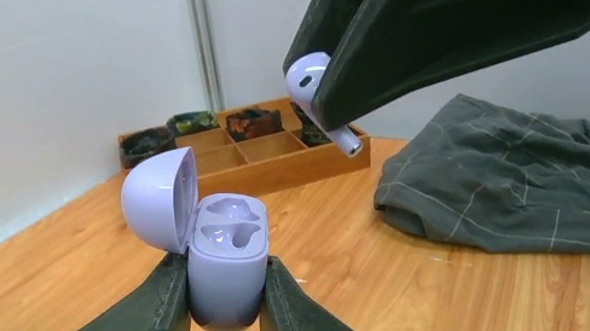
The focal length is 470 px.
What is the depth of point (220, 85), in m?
1.013
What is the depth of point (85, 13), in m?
0.745
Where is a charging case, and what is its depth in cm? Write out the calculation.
Pixel: (223, 233)
Edges: (154, 156), (259, 305)
Size in pixels = √((259 - 154)² + (305 - 156)²) = 182 px
Actual size ≈ 4.7 cm
Distance from the camera = focal length × actual size / size in pixels = 470 × 4.7 / 182 = 12.1 cm
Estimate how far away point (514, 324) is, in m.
0.386
